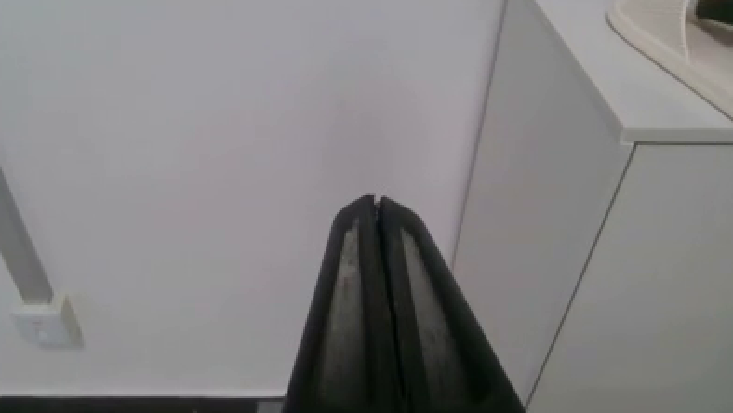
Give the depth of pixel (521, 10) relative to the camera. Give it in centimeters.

About 60.1 centimeters.

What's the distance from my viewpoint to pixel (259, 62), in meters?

About 0.681 meters.

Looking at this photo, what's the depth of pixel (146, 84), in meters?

About 0.682 meters.

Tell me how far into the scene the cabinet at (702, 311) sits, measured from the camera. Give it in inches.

About 20.4 inches.

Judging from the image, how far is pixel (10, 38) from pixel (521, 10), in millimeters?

About 536 millimeters.

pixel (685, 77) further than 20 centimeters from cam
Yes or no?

Yes.

